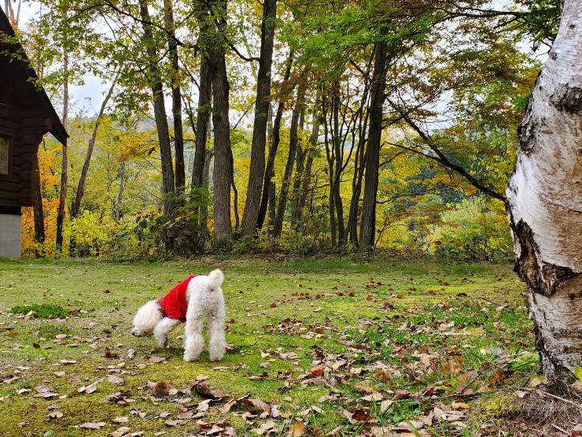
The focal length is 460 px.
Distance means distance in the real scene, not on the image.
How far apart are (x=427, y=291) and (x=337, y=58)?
6721mm

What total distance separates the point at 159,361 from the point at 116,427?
128 centimetres

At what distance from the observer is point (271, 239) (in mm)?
15056

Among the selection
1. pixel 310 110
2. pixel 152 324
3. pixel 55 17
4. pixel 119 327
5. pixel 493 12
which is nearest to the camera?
pixel 152 324

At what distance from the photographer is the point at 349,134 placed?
18.7m

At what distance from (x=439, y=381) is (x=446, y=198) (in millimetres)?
45693

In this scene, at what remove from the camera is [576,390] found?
7.54 ft

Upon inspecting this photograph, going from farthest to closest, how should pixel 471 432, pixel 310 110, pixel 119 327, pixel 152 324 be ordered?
pixel 310 110 > pixel 119 327 > pixel 152 324 > pixel 471 432

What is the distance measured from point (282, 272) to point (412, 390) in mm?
8641

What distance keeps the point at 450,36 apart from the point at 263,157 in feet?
22.1

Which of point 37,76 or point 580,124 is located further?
point 37,76

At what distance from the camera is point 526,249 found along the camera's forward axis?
223cm

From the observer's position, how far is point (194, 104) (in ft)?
72.2

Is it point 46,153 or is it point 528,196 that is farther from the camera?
point 46,153

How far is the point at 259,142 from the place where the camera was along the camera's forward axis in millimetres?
15457

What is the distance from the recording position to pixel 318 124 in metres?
19.9

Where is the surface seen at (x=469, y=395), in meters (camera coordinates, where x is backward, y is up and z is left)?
(-2.83, -1.08, -1.09)

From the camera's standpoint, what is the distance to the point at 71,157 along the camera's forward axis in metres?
31.3

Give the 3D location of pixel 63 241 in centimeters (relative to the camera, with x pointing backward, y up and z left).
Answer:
(-2891, -144, 1438)

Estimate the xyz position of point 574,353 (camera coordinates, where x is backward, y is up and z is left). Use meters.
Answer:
(-2.30, -0.67, -1.41)

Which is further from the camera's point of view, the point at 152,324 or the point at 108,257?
the point at 108,257

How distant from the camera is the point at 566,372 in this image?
2341 mm

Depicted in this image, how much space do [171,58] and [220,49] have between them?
5.38 feet
